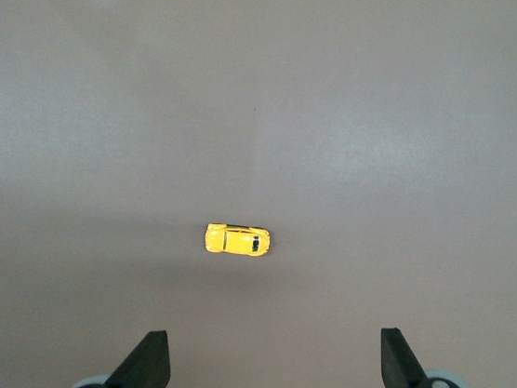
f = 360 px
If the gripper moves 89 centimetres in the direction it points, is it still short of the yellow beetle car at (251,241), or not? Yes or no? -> No.
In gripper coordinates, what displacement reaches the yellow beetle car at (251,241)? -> Go 6.2 centimetres left, 4.7 centimetres down and 40.2 centimetres forward.
